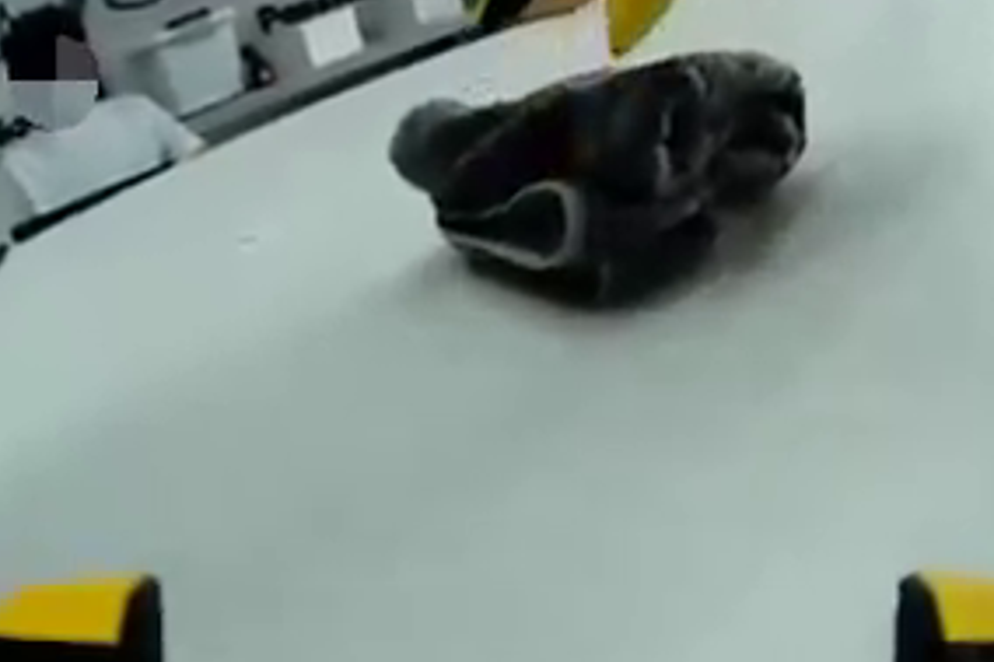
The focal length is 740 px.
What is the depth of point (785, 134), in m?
0.392
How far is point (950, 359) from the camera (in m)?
0.237
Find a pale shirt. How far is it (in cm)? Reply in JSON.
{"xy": [127, 134], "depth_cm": 155.9}
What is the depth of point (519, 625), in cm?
18.6
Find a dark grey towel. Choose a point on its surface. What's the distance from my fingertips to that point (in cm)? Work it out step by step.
Where the fingertips would meet: pixel (551, 537), depth: about 12.4 cm
Dark grey towel: pixel (586, 187), depth: about 33.1 cm
Ahead = object depth - fingertip depth = 33.1 - 12.4 = 20.7 cm
Right of the fingertips: about 1.2 cm
Down from the fingertips: about -8.0 cm
Straight-line distance = sqrt(ahead^2 + right^2 + down^2) = sqrt(20.7^2 + 1.2^2 + (-8.0)^2) = 22.2 cm
